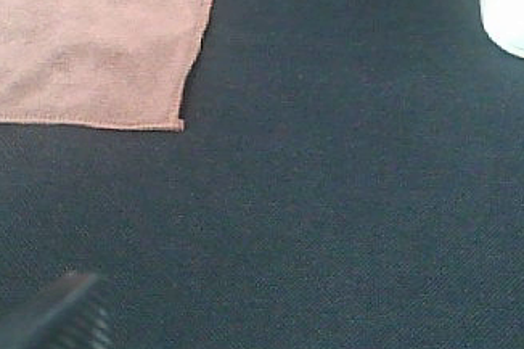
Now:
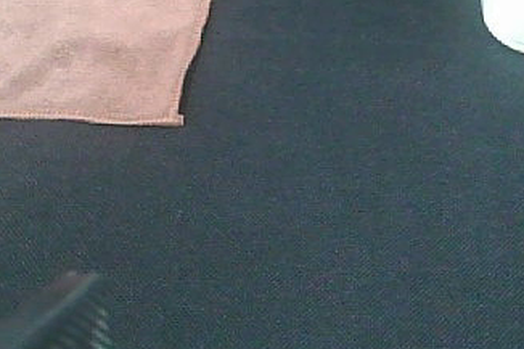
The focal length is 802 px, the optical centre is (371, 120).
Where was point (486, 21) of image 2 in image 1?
[485, 26]
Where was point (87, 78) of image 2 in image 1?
[88, 82]
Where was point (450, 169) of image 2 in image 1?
[450, 174]
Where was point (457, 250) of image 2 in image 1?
[456, 254]
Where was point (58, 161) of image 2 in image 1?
[59, 166]
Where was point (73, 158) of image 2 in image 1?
[73, 162]
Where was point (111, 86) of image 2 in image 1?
[112, 90]
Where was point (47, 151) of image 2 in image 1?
[48, 156]
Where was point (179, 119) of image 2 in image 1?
[179, 124]
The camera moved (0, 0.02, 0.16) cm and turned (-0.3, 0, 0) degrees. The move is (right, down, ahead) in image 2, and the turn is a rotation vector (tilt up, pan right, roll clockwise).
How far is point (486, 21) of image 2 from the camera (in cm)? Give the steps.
Match in image 1: (485, 26)
Lens distortion: small
Without the rotation = (485, 26) rotated by (0.3, 0, 0) degrees = (485, 22)
Shift in x = 485 - 486 = -1 px, too small to triangulate
Estimated depth: about 43.7 cm
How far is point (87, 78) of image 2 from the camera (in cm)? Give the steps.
Match in image 1: (88, 82)
Lens distortion: small
Without the rotation = (88, 82) rotated by (0.3, 0, 0) degrees = (88, 78)
Shift in x = 88 - 87 = 1 px, too small to triangulate
Estimated depth: about 42.2 cm
